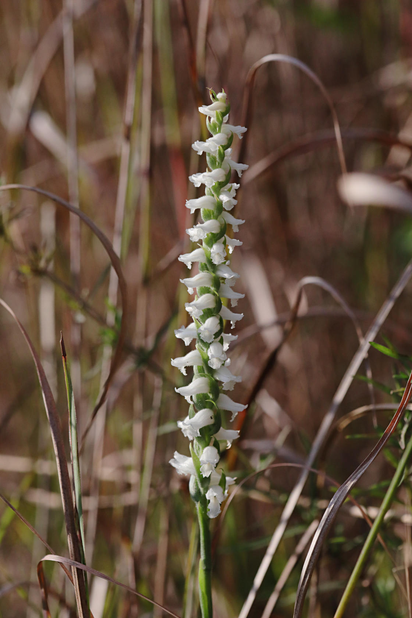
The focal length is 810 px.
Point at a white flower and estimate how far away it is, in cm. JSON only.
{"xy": [196, 422], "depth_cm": 22.4}
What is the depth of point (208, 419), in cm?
22.6
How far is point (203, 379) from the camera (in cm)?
22.8
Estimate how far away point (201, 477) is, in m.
0.23
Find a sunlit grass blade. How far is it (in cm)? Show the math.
Location: (75, 457)
Endpoints: (61, 333), (88, 604)
Size in the image = sqrt((88 - 61)**2 + (604 - 333)**2) = 272 px
Real size ~ 8.3 cm
Depth = focal length * real size / size in the image = 810 * 8.3 / 272 = 24.7 cm
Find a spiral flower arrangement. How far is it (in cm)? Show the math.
Location: (210, 316)
Endpoints: (201, 526), (219, 93)
Size in the image = sqrt((219 - 201)**2 + (526 - 93)**2) = 433 px
Real size ~ 12.1 cm
Depth = focal length * real size / size in the image = 810 * 12.1 / 433 = 22.6 cm
